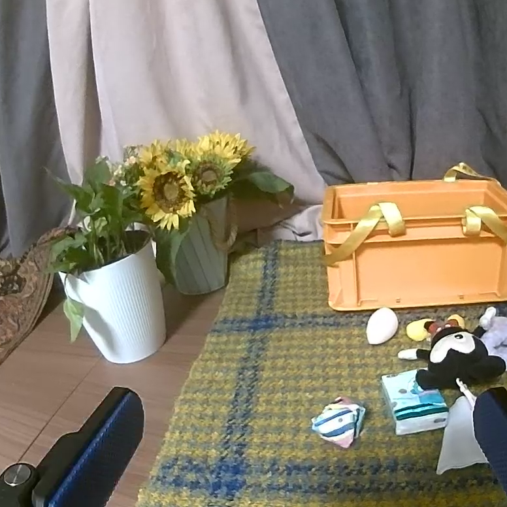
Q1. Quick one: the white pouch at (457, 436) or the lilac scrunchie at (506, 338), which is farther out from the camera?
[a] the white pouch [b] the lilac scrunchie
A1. [b]

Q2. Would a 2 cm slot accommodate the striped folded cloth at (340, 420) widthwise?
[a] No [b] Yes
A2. [a]

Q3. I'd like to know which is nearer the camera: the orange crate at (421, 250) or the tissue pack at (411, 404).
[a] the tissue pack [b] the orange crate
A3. [a]

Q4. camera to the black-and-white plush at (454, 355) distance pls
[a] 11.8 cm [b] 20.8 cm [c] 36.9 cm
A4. [c]

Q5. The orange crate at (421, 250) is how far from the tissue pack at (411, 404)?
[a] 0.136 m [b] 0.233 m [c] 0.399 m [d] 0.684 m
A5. [b]

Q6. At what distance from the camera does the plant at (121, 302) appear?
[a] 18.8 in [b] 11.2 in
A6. [a]

